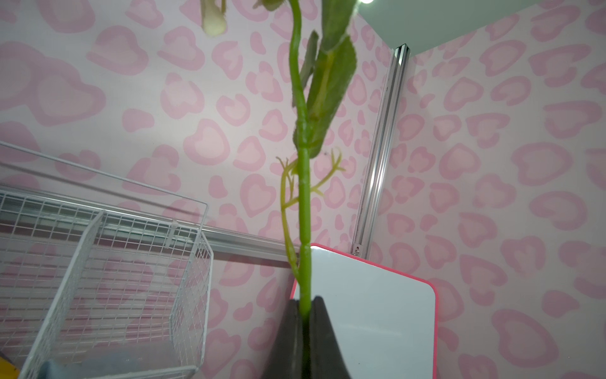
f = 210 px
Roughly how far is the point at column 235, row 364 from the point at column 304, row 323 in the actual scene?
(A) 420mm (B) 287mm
A
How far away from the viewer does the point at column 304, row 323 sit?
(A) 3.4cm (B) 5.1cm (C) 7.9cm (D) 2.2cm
C
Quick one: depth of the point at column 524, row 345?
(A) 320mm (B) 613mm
A
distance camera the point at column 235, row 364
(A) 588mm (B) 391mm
B
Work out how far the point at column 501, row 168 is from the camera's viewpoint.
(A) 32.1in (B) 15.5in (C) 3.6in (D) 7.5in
B
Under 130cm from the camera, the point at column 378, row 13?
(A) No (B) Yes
B
